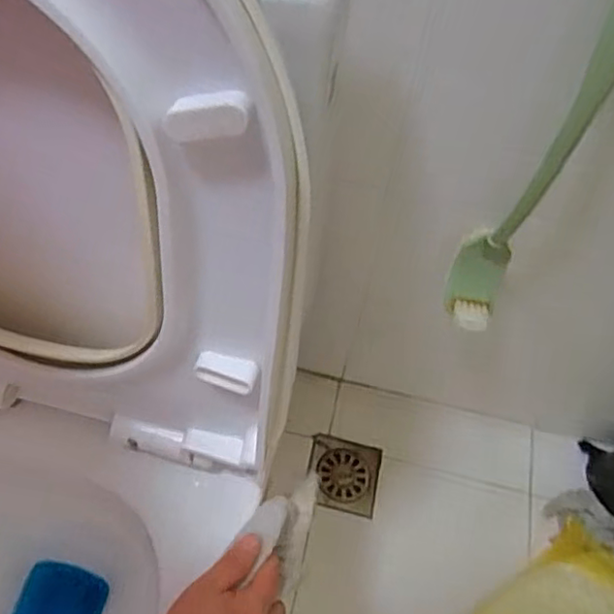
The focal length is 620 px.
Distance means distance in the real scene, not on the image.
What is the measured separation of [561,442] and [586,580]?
0.19m

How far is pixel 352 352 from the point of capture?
36.93 inches

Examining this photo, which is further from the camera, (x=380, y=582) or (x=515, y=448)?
(x=515, y=448)

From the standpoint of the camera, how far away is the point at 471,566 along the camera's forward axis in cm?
85.1

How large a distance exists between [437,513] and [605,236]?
0.46 m

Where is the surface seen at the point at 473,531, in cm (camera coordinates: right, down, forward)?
(22.4, 30.2, 88.3)

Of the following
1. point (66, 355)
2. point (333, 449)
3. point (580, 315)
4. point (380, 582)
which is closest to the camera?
point (66, 355)

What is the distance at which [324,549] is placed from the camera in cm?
87.2

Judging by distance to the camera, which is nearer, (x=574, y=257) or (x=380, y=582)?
(x=574, y=257)

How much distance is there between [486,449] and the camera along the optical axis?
97.9 centimetres

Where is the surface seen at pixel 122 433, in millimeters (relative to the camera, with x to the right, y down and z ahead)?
(-152, 103, 507)

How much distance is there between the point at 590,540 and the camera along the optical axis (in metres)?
0.88

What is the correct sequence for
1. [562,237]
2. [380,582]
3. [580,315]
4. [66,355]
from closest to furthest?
[66,355]
[562,237]
[580,315]
[380,582]

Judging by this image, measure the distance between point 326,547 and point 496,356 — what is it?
1.136 feet

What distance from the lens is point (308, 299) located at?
905mm

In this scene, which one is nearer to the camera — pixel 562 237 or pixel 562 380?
pixel 562 237

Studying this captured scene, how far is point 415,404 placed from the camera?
99.1 cm

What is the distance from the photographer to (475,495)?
91.9cm

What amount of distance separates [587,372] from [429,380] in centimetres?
21.4

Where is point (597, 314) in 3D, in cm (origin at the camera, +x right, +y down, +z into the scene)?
(32.4, 0.7, 72.6)

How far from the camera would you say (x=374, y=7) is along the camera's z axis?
530mm

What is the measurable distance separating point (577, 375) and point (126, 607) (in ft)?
2.01

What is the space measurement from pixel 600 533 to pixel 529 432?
0.16 meters
